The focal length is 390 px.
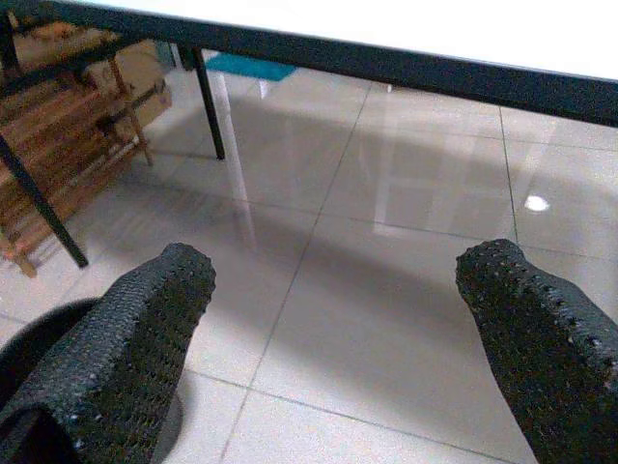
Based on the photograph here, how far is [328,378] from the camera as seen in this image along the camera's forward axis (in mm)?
793

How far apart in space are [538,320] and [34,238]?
121.2 cm

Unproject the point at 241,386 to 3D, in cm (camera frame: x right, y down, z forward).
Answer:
(-13.7, 32.0, 79.0)

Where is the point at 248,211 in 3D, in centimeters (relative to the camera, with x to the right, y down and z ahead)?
(-17.9, -5.1, 115.5)

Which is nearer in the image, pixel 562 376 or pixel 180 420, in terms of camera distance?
pixel 562 376

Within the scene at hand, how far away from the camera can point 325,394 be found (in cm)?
77.0

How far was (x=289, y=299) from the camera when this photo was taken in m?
0.929

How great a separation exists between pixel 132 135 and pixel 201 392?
993mm

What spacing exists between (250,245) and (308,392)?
0.429 metres

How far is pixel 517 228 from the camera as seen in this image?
104.5 cm

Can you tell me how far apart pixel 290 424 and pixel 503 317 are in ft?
2.446

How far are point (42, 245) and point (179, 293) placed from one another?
4.117 ft

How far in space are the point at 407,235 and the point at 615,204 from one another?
0.601 meters

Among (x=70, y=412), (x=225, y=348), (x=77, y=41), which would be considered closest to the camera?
(x=70, y=412)

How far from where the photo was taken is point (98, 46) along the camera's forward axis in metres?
0.918

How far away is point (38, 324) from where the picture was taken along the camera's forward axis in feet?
2.094

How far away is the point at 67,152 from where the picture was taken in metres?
1.157

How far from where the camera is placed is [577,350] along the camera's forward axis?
0.202 feet

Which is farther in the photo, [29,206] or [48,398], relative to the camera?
[29,206]

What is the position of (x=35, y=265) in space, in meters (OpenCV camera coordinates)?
(-0.742, 0.100, 1.050)

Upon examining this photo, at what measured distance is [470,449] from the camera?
0.689 meters

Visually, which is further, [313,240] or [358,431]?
[313,240]

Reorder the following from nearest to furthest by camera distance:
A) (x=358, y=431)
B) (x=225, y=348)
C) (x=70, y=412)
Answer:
(x=70, y=412), (x=358, y=431), (x=225, y=348)
